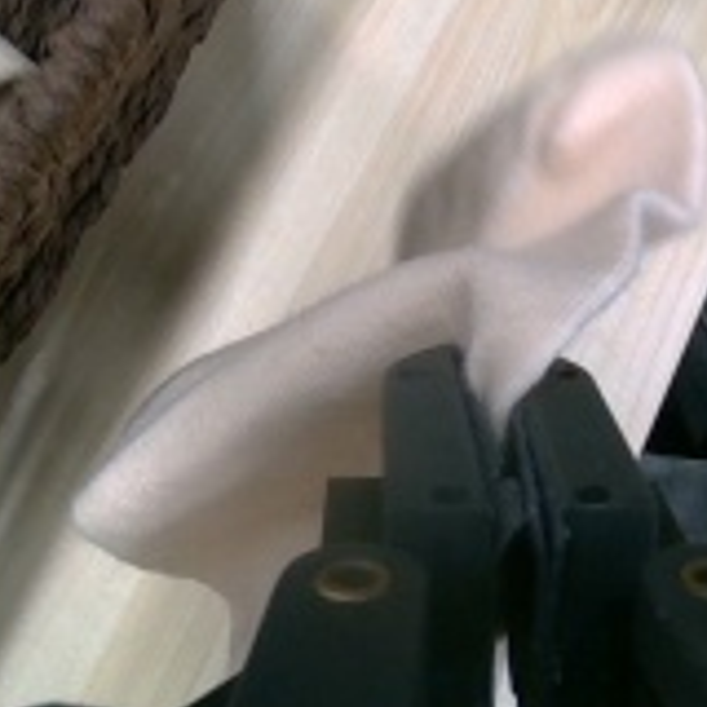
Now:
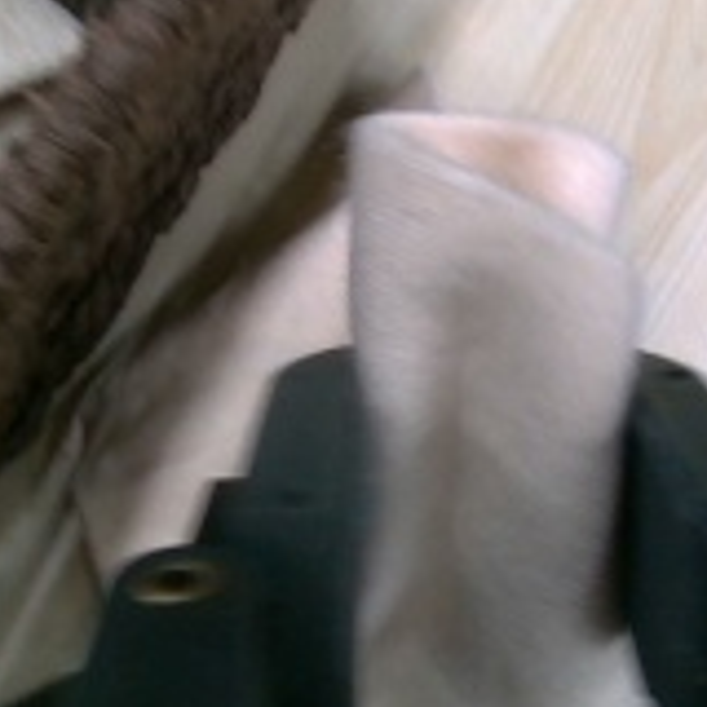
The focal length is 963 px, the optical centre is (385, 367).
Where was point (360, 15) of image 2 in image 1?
[261, 23]
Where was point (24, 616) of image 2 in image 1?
out of view
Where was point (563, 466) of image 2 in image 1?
hidden
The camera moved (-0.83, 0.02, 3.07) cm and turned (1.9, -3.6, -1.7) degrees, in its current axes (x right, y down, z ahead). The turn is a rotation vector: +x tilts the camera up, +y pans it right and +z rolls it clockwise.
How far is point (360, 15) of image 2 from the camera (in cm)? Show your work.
In image 1: (261, 23)
Lens distortion: small
With the camera's turn undone = (261, 23) rotated by (-1.9, 3.6, 1.7) degrees = (333, 58)
Shift in y = 58 - 15 = 43 px
Pixels from centre = 58 - 367 = -309 px
Depth = (focal length * move down - pixels from centre * move ahead) / shift = (963 * 0.02 - (-309) * 3.07) / 43 = (19.26 - (-948.63)) / 43 = 967.89 / 43 = 22.5 cm
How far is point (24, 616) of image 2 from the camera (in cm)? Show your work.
In image 1: out of view, so can't triangulate
Depth by eye ~ 18.7 cm
